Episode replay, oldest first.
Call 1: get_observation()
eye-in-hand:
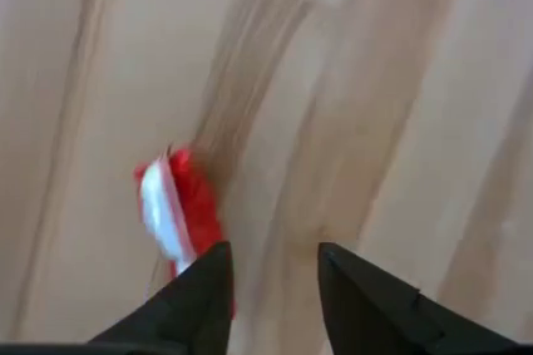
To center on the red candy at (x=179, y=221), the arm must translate left.
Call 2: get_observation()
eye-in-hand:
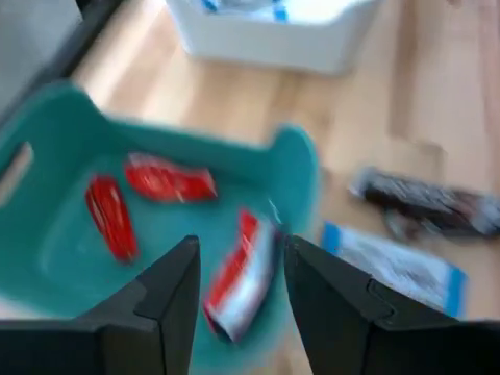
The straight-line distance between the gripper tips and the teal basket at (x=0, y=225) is 195 millimeters.
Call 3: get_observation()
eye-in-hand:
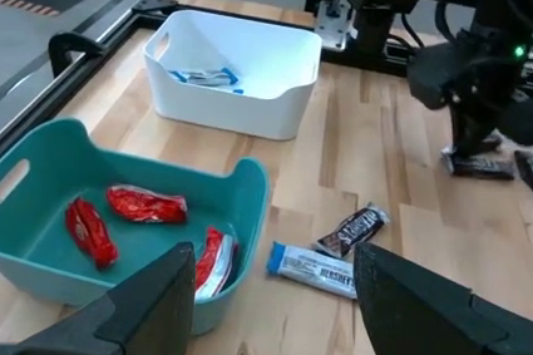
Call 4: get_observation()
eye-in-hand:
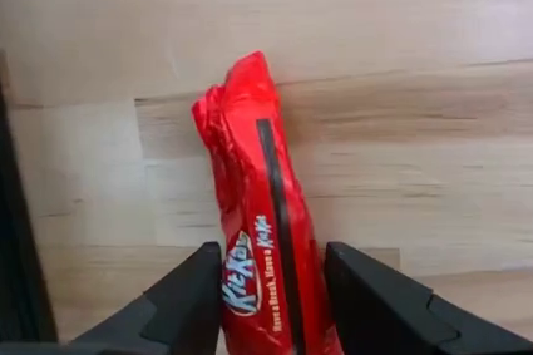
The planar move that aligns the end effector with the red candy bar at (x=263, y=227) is 5 millimeters to the left and 18 millimeters up.
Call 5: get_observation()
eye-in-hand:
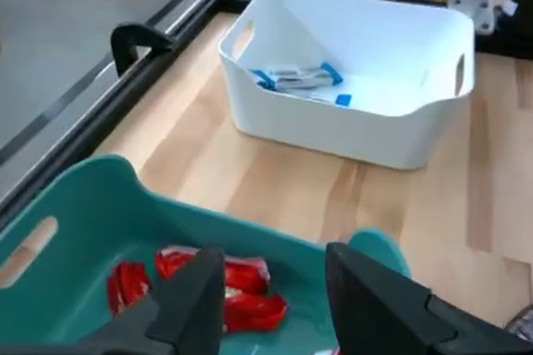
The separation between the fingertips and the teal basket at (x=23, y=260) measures 188 millimeters.
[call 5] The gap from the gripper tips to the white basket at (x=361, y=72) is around 356 millimeters.
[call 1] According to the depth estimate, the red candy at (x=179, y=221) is 157 millimeters from the camera.
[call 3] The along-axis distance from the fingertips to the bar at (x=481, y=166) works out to 350 millimeters.
